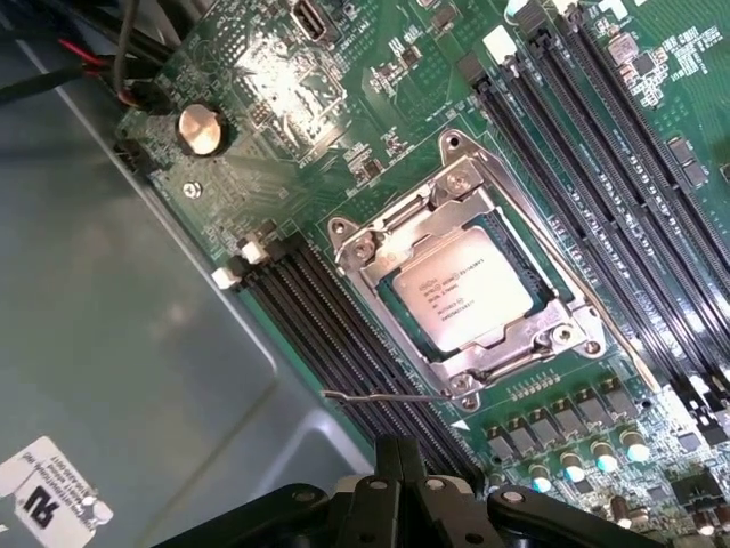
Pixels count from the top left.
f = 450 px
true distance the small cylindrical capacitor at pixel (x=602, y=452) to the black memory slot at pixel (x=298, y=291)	143 millimetres
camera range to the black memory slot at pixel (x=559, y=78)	142 millimetres
